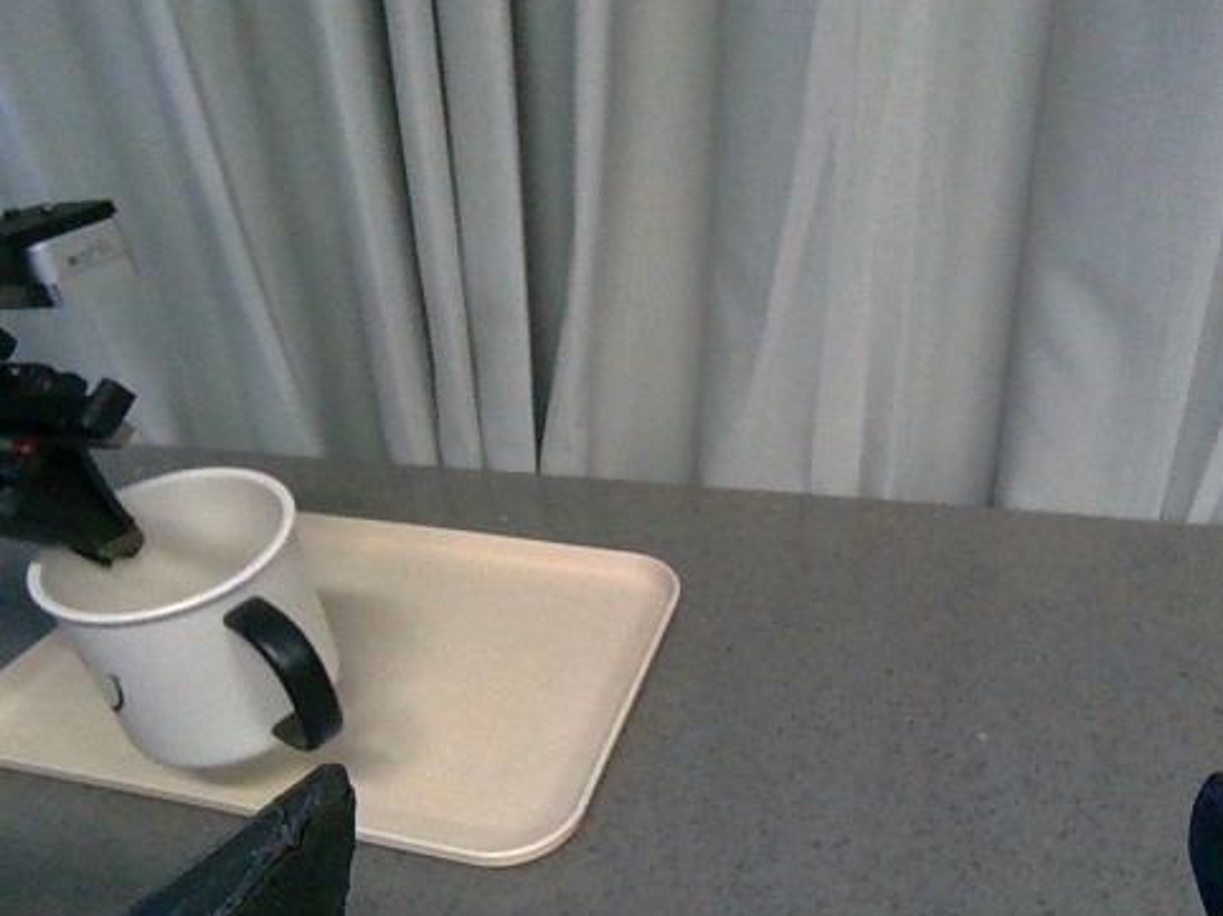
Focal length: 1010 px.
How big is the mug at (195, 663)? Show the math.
Actual span ≈ 12.6 cm
Edges: (143, 484), (225, 764)
Apparent span = √((225 − 143)² + (764 − 484)²) = 292 px
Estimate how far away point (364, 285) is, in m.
0.645
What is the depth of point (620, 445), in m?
0.691
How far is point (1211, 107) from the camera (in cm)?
47.0
